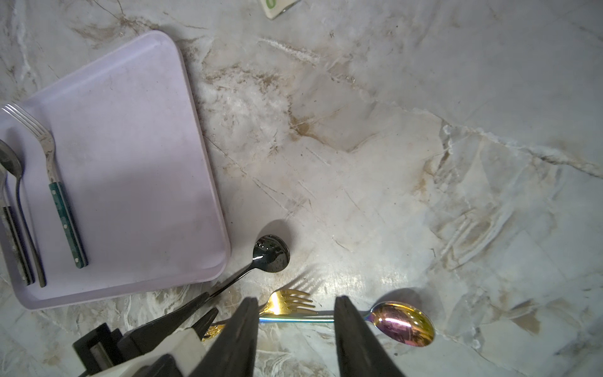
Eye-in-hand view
* **the rainbow-coloured spoon seen at <404, 322> height off gripper centerline, wrist view:** 0.101 m down
* **TCP lateral offset to the rainbow-coloured spoon seen at <404, 322>:** 0.097 m right
* **end effector advance needed to reach the gold fork seen at <286, 303>:** 0.096 m
* **hand lateral shift for the gold fork seen at <286, 303>:** 0.014 m left
